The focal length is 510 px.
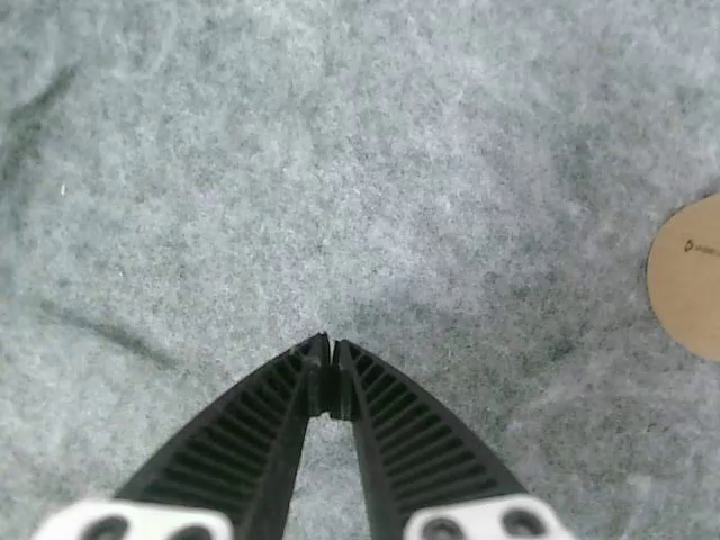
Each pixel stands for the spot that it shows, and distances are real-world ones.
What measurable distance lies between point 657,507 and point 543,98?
0.427ft

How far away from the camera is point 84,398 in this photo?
0.475ft

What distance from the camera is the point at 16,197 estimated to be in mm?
147

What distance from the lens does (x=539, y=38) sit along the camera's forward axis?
0.162 meters

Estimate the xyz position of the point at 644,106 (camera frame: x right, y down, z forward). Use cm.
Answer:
(9.2, -5.0, 16.4)

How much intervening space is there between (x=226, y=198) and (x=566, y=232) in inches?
4.09

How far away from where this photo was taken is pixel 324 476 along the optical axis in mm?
147

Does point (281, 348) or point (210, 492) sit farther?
point (281, 348)

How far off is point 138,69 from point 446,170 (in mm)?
97

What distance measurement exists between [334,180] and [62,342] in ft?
0.297

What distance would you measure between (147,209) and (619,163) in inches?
5.70

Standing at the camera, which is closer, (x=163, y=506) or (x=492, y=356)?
(x=163, y=506)

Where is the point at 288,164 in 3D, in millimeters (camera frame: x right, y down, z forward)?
(-20, -30, 153)

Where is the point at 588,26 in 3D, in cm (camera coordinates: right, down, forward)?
(7.5, -7.6, 16.4)

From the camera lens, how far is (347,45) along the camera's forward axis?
157 mm

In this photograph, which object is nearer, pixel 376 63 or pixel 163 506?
pixel 163 506

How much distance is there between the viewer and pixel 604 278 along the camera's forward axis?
0.158m

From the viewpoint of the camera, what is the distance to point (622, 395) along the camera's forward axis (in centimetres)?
15.6

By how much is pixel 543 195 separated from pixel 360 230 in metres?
0.058

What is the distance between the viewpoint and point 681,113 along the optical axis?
165mm

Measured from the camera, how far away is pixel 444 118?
0.519 feet
